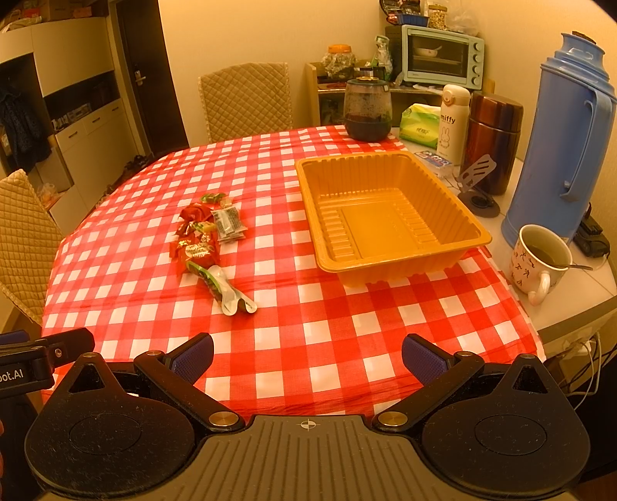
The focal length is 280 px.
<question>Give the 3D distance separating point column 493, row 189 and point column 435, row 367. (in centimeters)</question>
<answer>About 53.1cm.</answer>
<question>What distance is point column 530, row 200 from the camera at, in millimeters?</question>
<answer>About 320mm.</answer>
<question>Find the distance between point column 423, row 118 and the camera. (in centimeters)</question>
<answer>About 63.4cm.</answer>
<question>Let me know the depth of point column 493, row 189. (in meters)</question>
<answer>About 0.474m.</answer>
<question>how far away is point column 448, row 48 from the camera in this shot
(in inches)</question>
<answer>About 37.6in.</answer>
